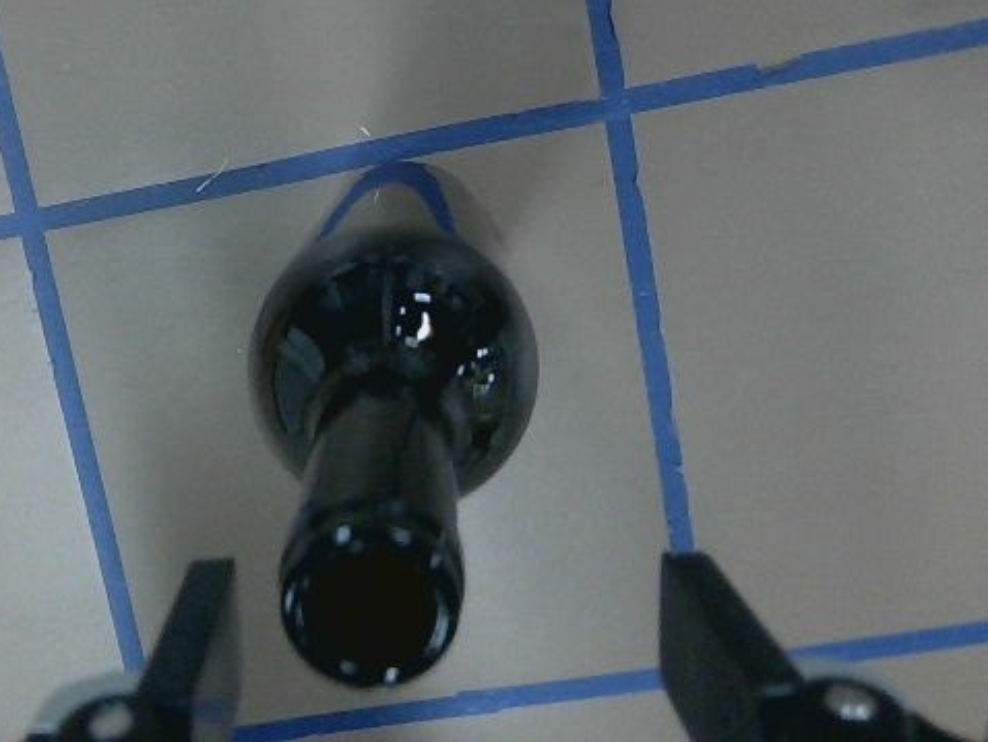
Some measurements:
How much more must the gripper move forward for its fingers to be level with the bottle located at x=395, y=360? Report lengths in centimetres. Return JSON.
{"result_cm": 3.9}
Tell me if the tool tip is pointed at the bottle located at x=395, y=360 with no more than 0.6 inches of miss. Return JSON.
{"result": false}
